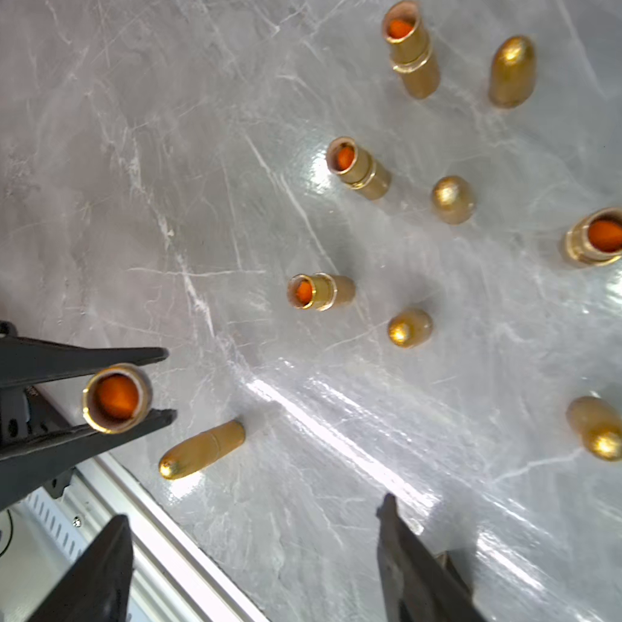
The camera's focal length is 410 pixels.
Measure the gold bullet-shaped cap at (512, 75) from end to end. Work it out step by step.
Actual size ≈ 3.4 cm
Edges: (510, 107), (516, 35)
Size in the image = √((516 − 510)² + (107 − 35)²) = 72 px
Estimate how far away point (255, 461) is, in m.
0.289
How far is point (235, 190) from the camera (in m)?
0.292
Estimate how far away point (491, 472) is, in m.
0.213
